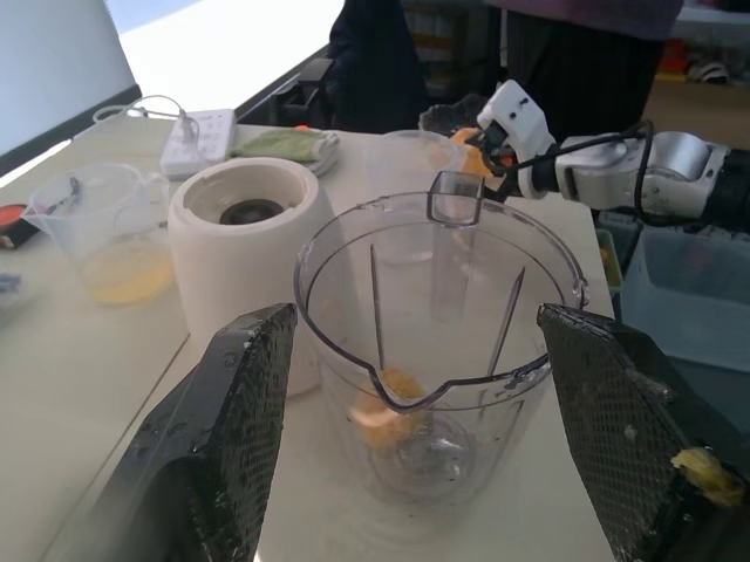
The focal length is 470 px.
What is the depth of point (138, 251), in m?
0.439
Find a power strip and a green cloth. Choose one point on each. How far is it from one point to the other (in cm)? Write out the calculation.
Power strip: pixel (183, 158), depth ≈ 63.6 cm
Green cloth: pixel (293, 145), depth ≈ 65.5 cm
Offset across the image ≈ 15.0 cm
Depth offset = 65.5 - 63.6 = 1.9 cm
Straight-line distance = √(offset across the image² + depth offset²) = √(15.0² + 1.9²) = 15.1 cm
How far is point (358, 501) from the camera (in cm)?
30.9
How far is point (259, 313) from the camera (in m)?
0.089
